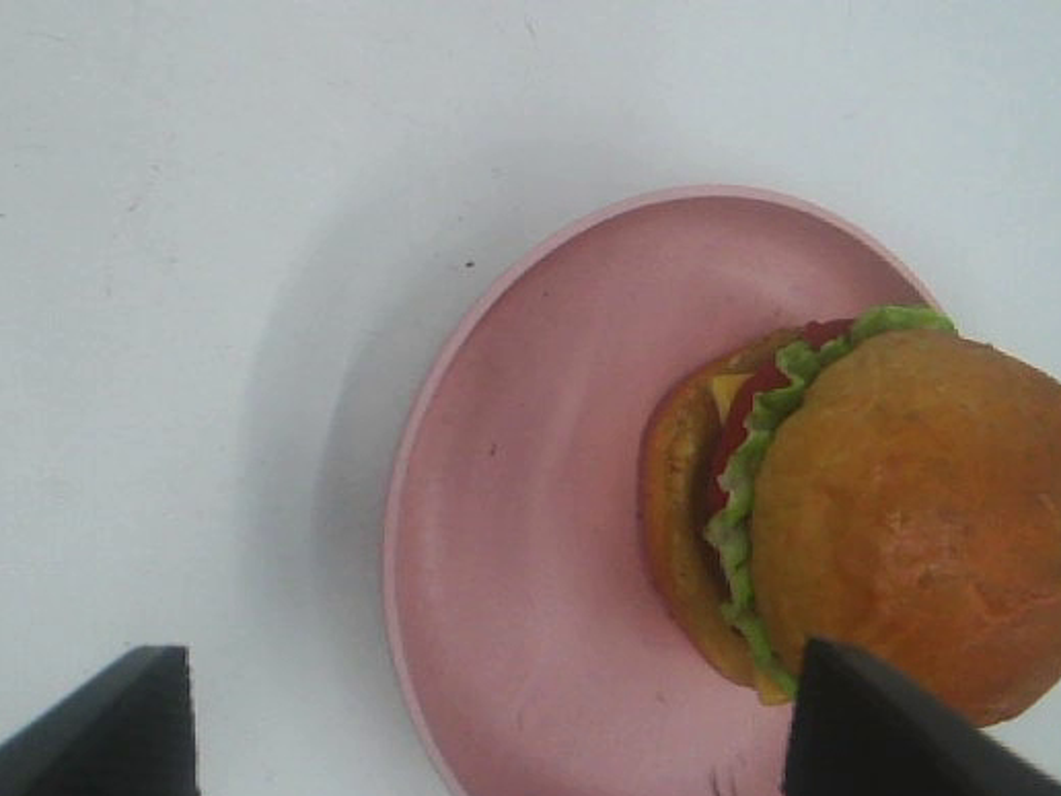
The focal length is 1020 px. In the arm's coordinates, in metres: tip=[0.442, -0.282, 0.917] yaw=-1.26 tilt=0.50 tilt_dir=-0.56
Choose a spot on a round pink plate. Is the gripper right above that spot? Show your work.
Round pink plate: at (531, 618)
Where the gripper would land: (239, 542)
Offset right in the image: about 0.080 m
Offset up in the image: about -0.026 m
Image right, in the arm's axes = (cos(yaw), sin(yaw)) = (cos(-1.26), sin(-1.26)) = (0.306, -0.952)
Image up, in the arm's axes = (-sin(yaw), cos(yaw)) = (0.952, 0.306)
Move = offset right * image right + offset up * image up = 0.080 * (0.306, -0.952) + (-0.026) * (0.952, 0.306) = (0.000, -0.084) m
Goal = tip + move = (0.442, -0.282) + (0.000, -0.084) = (0.442, -0.366) m
Distance to move = sqrt(0.000^2 + (-0.084)^2) = 0.084 m
Lined up (within 0.02 m)? 0.084 >= 0.02, so no
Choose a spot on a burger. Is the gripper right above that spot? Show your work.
Burger: at (924, 525)
Where the gripper would land: (239, 542)
Offset right in the image: about 0.133 m
Offset up in the image: about 0.010 m
Image right, in the arm's axes = (cos(yaw), sin(yaw)) = (cos(-1.26), sin(-1.26)) = (0.306, -0.952)
Image up, in the arm's axes = (-sin(yaw), cos(yaw)) = (0.952, 0.306)
Move = offset right * image right + offset up * image up = 0.133 * (0.306, -0.952) + 0.010 * (0.952, 0.306) = (0.050, -0.124) m
Goal = tip + move = (0.442, -0.282) + (0.050, -0.124) = (0.492, -0.406) m
Distance to move = sqrt(0.050^2 + (-0.124)^2) = 0.134 m
Lined up (within 0.02 m)? 0.134 >= 0.02, so no
